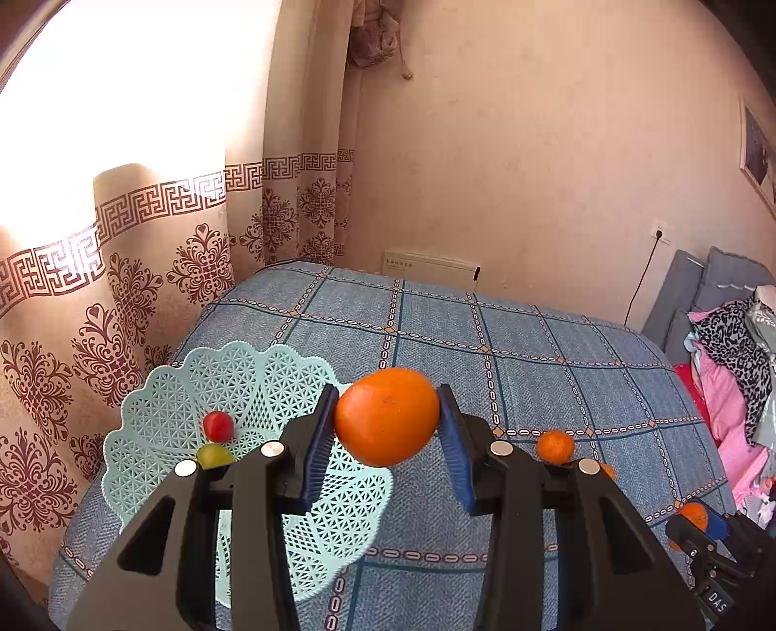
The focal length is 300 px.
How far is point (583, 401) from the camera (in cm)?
31.4
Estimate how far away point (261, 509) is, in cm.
5.5
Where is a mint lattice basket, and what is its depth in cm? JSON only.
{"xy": [267, 389], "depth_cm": 25.7}
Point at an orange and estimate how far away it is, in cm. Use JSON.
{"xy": [386, 417], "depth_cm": 9.9}
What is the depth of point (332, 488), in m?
0.202
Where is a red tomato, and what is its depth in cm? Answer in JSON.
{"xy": [217, 423], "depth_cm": 21.1}
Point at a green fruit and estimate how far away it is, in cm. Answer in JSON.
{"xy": [211, 456], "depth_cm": 18.4}
